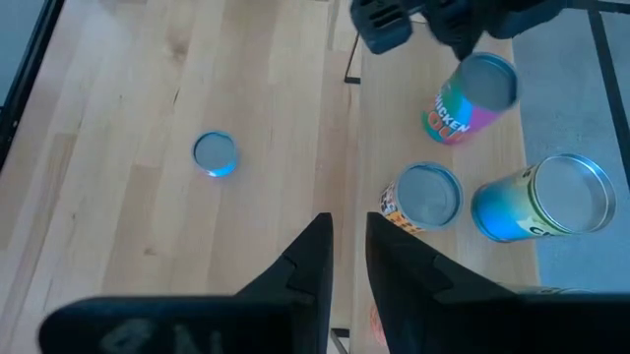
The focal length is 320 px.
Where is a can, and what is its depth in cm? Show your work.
Pixel: (552, 201)
Endpoints: (538, 163), (546, 235)
Size in pixels = √((546 − 538)² + (235 − 163)²) = 72 px
True size ≈ 6.2 cm
Depth = focal length × true size / size in pixels = 320 × 6.2 / 72 = 27.6 cm
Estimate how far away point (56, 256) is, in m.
0.447
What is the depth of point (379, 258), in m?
0.086
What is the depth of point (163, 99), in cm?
52.4
